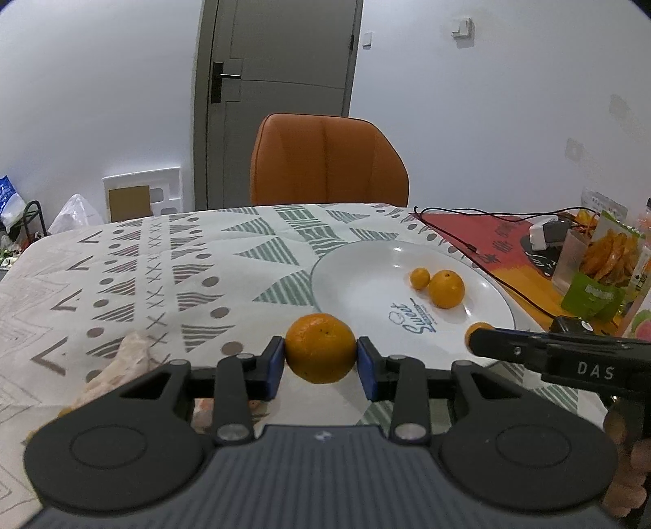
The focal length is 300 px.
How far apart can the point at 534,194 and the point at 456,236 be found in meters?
0.456

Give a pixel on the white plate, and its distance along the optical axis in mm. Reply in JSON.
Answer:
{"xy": [365, 280], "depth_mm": 330}

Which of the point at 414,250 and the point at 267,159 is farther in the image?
the point at 267,159

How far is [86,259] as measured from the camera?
0.314 meters

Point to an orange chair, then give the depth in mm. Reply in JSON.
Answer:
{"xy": [328, 161], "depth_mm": 797}

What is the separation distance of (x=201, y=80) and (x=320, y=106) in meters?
0.683

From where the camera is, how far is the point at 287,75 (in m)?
1.379

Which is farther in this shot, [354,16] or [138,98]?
[354,16]

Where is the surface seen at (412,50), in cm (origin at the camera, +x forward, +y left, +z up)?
(103.1, -39.7, 97.7)

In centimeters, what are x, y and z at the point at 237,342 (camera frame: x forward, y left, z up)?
(24.4, 7.2, -6.0)

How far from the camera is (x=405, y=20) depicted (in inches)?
39.52

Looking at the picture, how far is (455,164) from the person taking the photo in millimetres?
993

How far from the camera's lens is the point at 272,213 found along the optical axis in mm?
489

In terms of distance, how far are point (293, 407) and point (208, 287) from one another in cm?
16.0

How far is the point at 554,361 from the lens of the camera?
109mm

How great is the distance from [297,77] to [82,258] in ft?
4.987

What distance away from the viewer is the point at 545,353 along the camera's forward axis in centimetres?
11.4

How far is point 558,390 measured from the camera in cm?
21.7

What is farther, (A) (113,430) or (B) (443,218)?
(B) (443,218)
